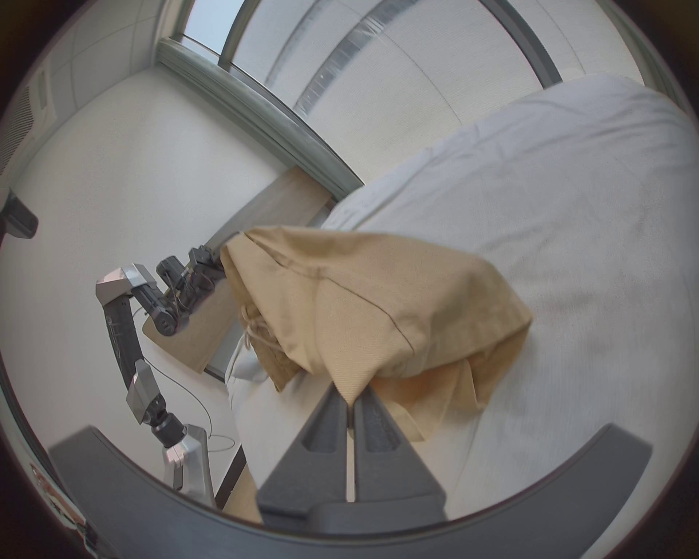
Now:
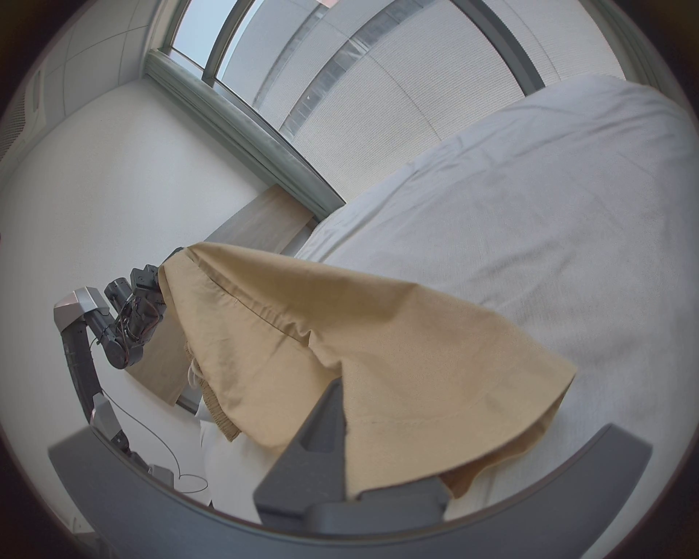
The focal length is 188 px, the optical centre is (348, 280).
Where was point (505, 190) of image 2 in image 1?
[510, 182]
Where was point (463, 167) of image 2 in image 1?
[477, 157]
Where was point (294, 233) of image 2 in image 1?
[314, 212]
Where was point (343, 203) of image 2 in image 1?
[361, 184]
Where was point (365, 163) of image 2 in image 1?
[383, 145]
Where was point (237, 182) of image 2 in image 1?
[257, 164]
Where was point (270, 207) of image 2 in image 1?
[290, 187]
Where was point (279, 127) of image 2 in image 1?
[292, 106]
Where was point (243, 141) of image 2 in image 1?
[261, 123]
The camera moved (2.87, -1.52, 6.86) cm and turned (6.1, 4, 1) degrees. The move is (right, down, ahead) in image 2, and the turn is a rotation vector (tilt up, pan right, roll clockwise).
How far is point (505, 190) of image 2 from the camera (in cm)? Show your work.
Same point in image 1: (510, 182)
Lens distortion: too large to triangulate
Depth ≈ 21.8 cm
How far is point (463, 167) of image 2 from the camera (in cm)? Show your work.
Same point in image 1: (477, 157)
Lens distortion: too large to triangulate
Depth ≈ 36.6 cm
